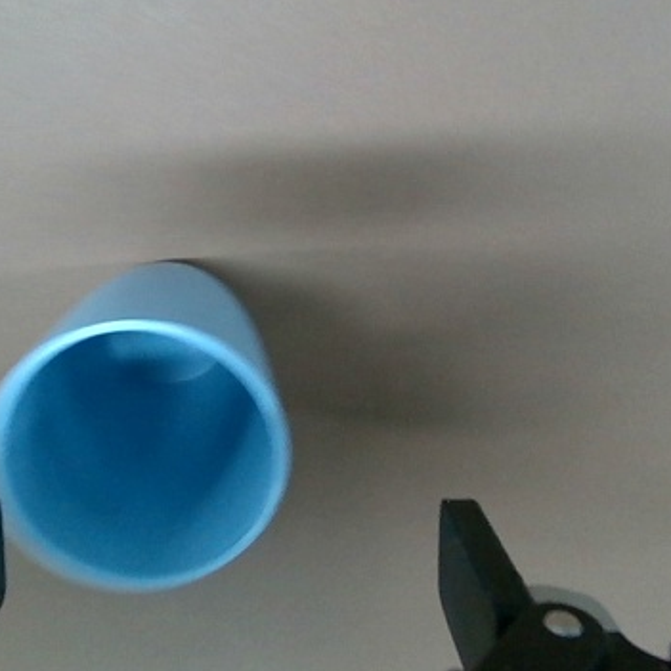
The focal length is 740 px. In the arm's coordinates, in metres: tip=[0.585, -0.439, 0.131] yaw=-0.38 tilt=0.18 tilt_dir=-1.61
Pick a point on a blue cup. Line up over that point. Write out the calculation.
Blue cup: at (134, 438)
Where the gripper would land: (223, 312)
Offset right in the image ≈ -0.032 m
Offset up in the image ≈ -0.031 m
Image right, in the arm's axes = (cos(yaw), sin(yaw)) = (cos(-0.38), sin(-0.38)) = (0.929, -0.371)
Image up, in the arm's axes = (-sin(yaw), cos(yaw)) = (0.371, 0.929)
Move = offset right × image right + offset up × image up = -0.032 × (0.929, -0.371) + (-0.031) × (0.371, 0.929) = (-0.041, -0.017) m
Goal = tip + move = (0.585, -0.439) + (-0.041, -0.017) = (0.544, -0.456) m
Length of the move = √((-0.041)² + (-0.017)²) = 0.044 m
Lined up already (within 0.02 m)? 0.044 ≥ 0.02, so no
